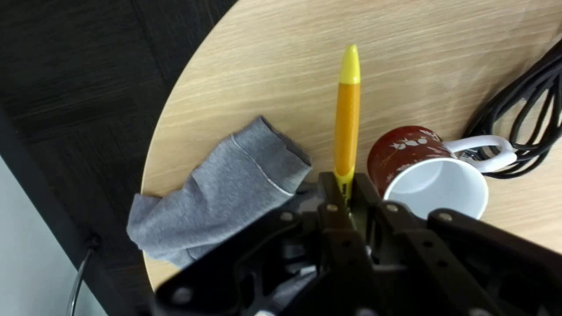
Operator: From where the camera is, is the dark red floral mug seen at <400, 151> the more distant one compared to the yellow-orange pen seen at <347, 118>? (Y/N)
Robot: Y
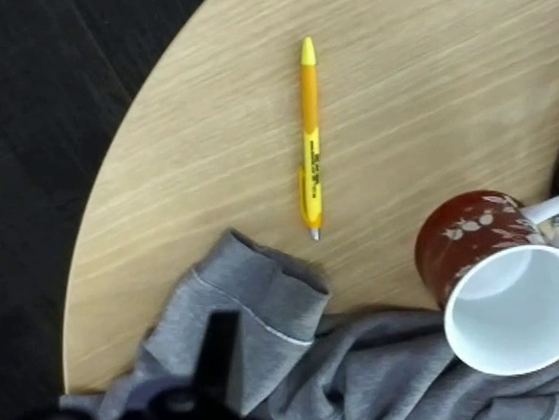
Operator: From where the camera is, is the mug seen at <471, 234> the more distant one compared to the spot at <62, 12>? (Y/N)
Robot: N
